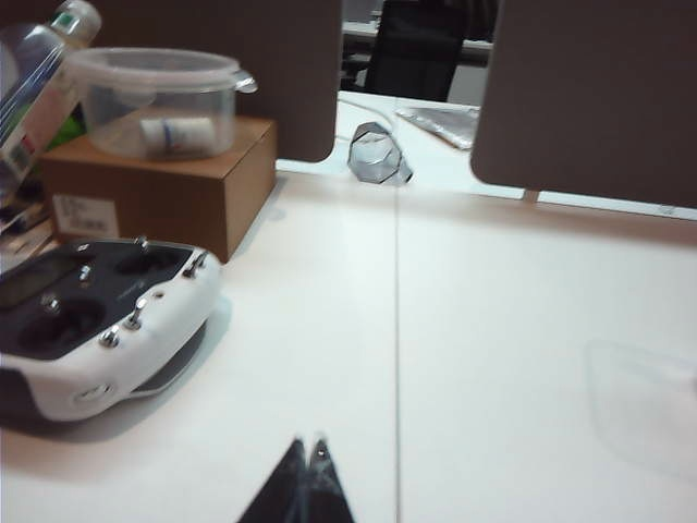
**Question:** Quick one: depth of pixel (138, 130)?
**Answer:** About 44.4cm

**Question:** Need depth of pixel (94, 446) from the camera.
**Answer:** About 29.1cm

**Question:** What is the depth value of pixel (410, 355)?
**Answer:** About 39.5cm

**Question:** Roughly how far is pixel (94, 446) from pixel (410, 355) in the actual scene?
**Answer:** About 22.5cm

